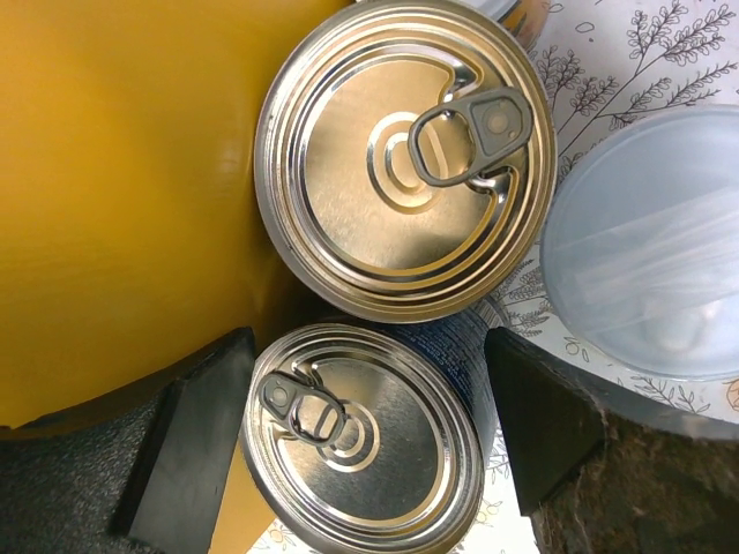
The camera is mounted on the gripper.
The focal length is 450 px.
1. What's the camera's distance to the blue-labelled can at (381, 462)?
5.7 in
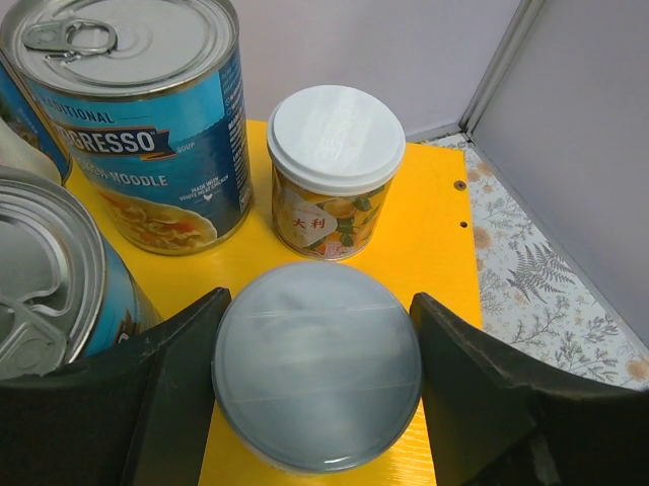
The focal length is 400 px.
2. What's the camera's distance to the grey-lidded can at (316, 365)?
4.8 in
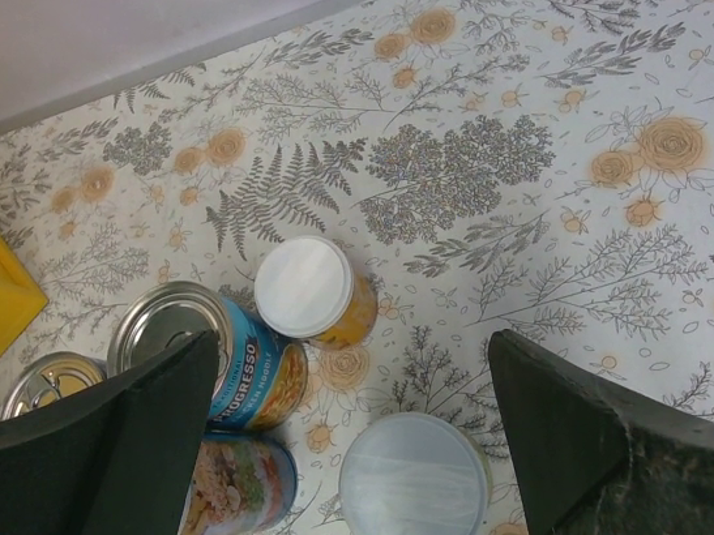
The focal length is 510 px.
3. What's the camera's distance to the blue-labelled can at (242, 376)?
11.5 in
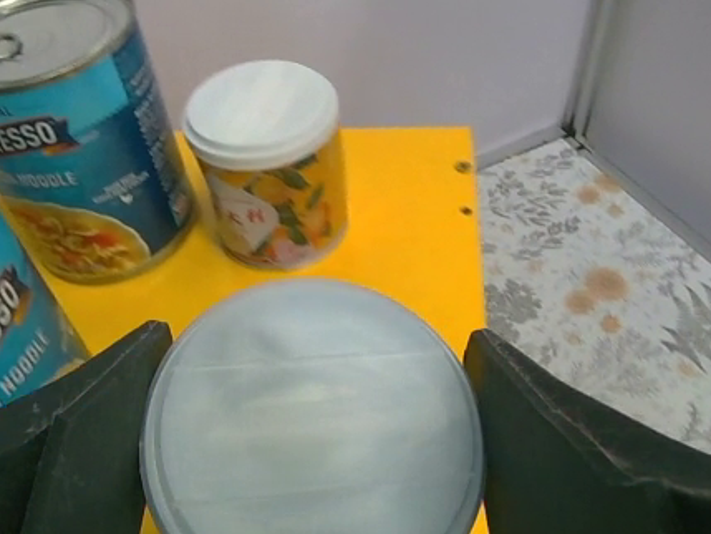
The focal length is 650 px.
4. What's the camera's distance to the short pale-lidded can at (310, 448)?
4.8 in
